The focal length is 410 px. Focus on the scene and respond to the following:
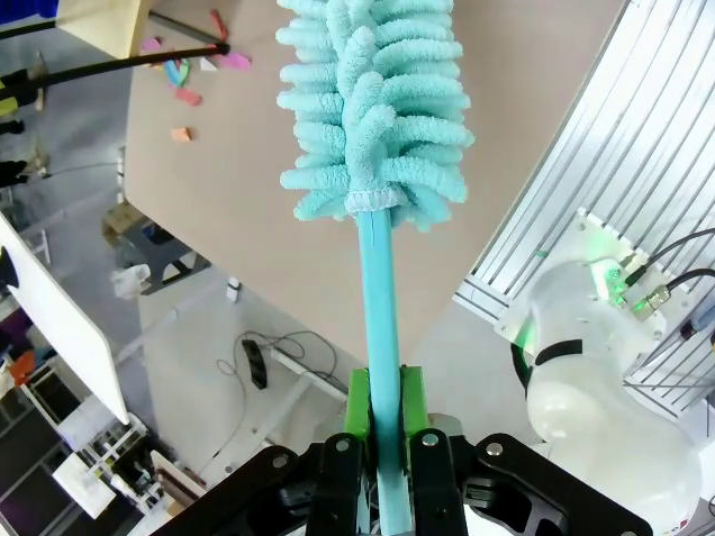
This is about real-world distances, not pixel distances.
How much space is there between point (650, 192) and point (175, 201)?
71.9cm

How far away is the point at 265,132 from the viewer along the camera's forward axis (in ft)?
1.617

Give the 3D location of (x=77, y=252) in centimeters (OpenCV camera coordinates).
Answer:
(-236.5, -14.3, 287.8)

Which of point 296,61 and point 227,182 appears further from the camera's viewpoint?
point 227,182

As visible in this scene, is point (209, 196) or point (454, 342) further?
point (454, 342)

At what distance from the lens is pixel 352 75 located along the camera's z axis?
0.111 m

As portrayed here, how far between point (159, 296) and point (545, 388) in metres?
2.607

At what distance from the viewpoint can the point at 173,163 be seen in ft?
1.943

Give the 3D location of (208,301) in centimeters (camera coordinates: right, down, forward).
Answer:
(-85.6, 19.2, 223.6)

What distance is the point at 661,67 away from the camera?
1.197 feet

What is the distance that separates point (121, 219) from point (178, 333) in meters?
0.911

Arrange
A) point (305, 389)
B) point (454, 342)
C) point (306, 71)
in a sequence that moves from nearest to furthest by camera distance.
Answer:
point (306, 71) → point (454, 342) → point (305, 389)

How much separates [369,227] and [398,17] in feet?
0.234

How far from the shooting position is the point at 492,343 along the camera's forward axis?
57.80 inches

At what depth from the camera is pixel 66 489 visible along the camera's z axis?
340.6 centimetres

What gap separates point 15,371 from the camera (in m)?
3.599

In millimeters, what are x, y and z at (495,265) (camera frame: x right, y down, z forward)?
(207, -4, 592)

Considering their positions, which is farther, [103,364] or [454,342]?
[454,342]

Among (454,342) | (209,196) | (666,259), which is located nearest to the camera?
(666,259)

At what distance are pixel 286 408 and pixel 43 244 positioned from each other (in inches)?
126.17

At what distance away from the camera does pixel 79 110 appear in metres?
2.071

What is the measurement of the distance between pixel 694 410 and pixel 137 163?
3.588ft

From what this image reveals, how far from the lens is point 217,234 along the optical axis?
61.7 cm
